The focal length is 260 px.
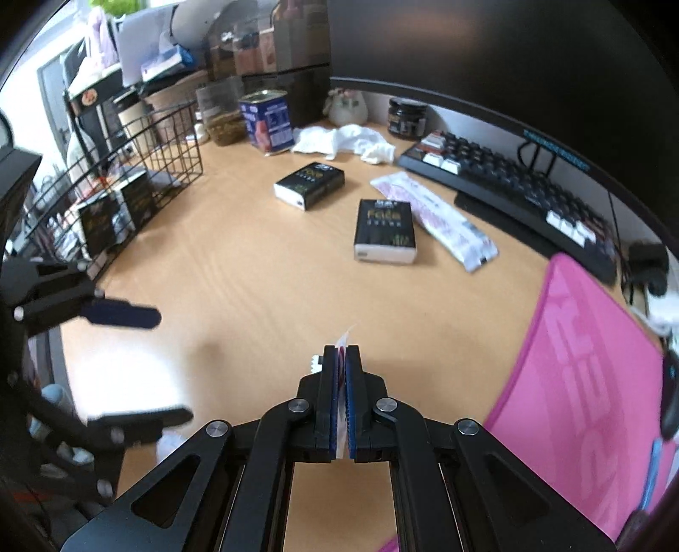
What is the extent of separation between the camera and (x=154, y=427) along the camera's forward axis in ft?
0.295

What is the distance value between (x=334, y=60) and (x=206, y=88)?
0.717 feet

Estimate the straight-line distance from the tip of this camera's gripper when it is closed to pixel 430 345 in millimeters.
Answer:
70

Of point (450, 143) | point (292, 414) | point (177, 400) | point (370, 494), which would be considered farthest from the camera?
point (450, 143)

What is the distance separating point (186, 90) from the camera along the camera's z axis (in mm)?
366

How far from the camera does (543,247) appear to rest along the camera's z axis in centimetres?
21.3

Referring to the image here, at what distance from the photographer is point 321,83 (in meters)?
0.377

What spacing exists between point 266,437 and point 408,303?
0.145 metres

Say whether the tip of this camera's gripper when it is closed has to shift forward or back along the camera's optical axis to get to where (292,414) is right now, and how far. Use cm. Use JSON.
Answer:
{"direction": "back", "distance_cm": 5.6}

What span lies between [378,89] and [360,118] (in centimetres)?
17.2

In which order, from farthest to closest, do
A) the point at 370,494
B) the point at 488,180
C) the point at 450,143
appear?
the point at 450,143
the point at 488,180
the point at 370,494

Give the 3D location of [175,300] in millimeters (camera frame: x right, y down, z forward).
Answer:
(-140, 13, 194)

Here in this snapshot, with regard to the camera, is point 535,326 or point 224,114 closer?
point 535,326

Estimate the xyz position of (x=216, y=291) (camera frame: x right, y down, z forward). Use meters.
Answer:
(-0.100, 0.004, 0.198)

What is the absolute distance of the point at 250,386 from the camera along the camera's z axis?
15.2cm

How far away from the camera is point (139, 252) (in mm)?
236

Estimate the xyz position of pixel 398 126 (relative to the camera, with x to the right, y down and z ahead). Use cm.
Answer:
(9.4, -25.1, 35.1)

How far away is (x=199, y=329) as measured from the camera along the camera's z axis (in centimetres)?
17.8

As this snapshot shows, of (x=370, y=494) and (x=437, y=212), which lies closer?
(x=370, y=494)

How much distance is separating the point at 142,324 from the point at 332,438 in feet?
0.468

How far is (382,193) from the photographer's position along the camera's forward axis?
0.878 ft

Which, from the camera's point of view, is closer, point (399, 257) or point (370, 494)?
point (370, 494)

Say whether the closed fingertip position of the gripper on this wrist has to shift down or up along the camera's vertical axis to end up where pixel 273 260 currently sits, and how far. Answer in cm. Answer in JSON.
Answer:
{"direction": "up", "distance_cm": 5.8}

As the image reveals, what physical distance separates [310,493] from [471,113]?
329mm

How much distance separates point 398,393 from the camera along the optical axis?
0.483 ft

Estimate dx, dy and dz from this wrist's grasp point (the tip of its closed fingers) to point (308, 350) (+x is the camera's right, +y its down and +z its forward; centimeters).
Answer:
(-2.1, 0.6, 3.8)

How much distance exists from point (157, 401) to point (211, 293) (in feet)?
0.323
